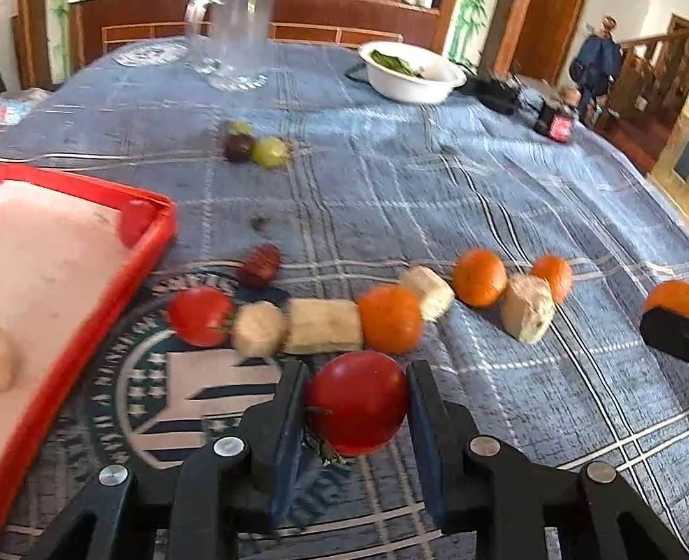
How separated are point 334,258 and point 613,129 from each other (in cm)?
356.8

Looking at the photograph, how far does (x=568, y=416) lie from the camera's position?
19.0cm

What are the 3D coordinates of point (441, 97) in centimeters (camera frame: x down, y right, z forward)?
(-24.9, 13.2, 48.6)

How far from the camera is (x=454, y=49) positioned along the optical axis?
1.21 meters

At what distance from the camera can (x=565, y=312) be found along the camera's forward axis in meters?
0.25

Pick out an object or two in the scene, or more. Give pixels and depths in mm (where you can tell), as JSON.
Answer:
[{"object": "glass jug", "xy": [235, 33]}, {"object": "red tomato", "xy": [357, 401], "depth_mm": 102}, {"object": "red-rimmed tray", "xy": [145, 248], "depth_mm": 192}]

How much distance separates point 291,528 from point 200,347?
10.1 centimetres

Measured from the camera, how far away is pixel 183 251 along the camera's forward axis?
0.778 feet

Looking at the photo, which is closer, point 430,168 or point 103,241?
point 103,241

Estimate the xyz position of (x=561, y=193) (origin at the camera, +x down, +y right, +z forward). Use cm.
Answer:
(-9.8, 24.6, 39.2)

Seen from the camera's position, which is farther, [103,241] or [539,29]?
[539,29]

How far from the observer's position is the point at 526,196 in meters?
0.35

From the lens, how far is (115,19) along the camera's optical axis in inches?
34.65

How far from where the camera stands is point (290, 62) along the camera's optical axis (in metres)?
0.56

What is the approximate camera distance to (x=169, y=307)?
0.601 feet

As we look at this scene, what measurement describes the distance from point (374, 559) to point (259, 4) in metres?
0.53

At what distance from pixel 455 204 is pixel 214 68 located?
0.34 metres

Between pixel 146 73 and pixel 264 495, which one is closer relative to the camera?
pixel 264 495
